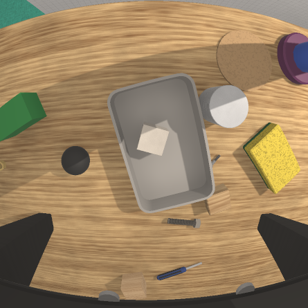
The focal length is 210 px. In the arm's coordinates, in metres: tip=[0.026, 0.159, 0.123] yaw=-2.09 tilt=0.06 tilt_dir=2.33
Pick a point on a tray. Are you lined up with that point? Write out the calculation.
Tray: at (182, 148)
Going straight down, the gripper lands at: (150, 145)
Error right in the image ~ 0.047 m
Error up in the image ~ -0.010 m
Image right, in the arm's axes = (cos(yaw), sin(yaw)) = (cos(-2.09), sin(-2.09)) = (-0.496, -0.868)
Image up, in the arm's axes = (-sin(yaw), cos(yaw)) = (0.868, -0.496)
Move = error right * image right + error up * image up = 0.047 * (-0.496, -0.868) + (-0.010) * (0.868, -0.496) = (-0.032, -0.036) m
Goal = tip + move = (0.026, 0.159) + (-0.032, -0.036) = (-0.006, 0.123) m
Distance to move = sqrt((-0.032)**2 + (-0.036)**2) = 0.048 m
Lined up (within 0.02 m)? 0.048 >= 0.02, so no
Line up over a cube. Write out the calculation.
Cube: at (152, 138)
Going straight down, the gripper lands at: (150, 145)
Error right in the image ~ 0.002 m
Error up in the image ~ 0.009 m
Image right, in the arm's axes = (cos(yaw), sin(yaw)) = (cos(-2.09), sin(-2.09)) = (-0.496, -0.868)
Image up, in the arm's axes = (-sin(yaw), cos(yaw)) = (0.868, -0.496)
Move = error right * image right + error up * image up = 0.002 * (-0.496, -0.868) + 0.009 * (0.868, -0.496) = (0.007, -0.006) m
Goal = tip + move = (0.026, 0.159) + (0.007, -0.006) = (0.033, 0.153) m
Distance to move = sqrt(0.007**2 + (-0.006)**2) = 0.009 m
Lined up already (within 0.02 m)? 0.009 < 0.02, so yes
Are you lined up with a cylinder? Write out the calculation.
Cylinder: at (224, 106)
Going straight down, the gripper lands at: (150, 145)
Error right in the image ~ 0.086 m
Error up in the image ~ 0.057 m
Image right, in the arm's axes = (cos(yaw), sin(yaw)) = (cos(-2.09), sin(-2.09)) = (-0.496, -0.868)
Image up, in the arm's axes = (-sin(yaw), cos(yaw)) = (0.868, -0.496)
Move = error right * image right + error up * image up = 0.086 * (-0.496, -0.868) + 0.057 * (0.868, -0.496) = (0.007, -0.103) m
Goal = tip + move = (0.026, 0.159) + (0.007, -0.103) = (0.033, 0.056) m
Distance to move = sqrt(0.007**2 + (-0.103)**2) = 0.103 m
Lined up (within 0.02 m)? 0.103 >= 0.02, so no
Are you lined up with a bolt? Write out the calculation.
Bolt: at (215, 159)
Going straight down, the gripper lands at: (150, 145)
Error right in the image ~ 0.102 m
Error up in the image ~ -0.025 m
Image right, in the arm's axes = (cos(yaw), sin(yaw)) = (cos(-2.09), sin(-2.09)) = (-0.496, -0.868)
Image up, in the arm's axes = (-sin(yaw), cos(yaw)) = (0.868, -0.496)
Move = error right * image right + error up * image up = 0.102 * (-0.496, -0.868) + (-0.025) * (0.868, -0.496) = (-0.072, -0.076) m
Goal = tip + move = (0.026, 0.159) + (-0.072, -0.076) = (-0.046, 0.083) m
Distance to move = sqrt((-0.072)**2 + (-0.076)**2) = 0.105 m
Lined up (within 0.02 m)? 0.105 >= 0.02, so no
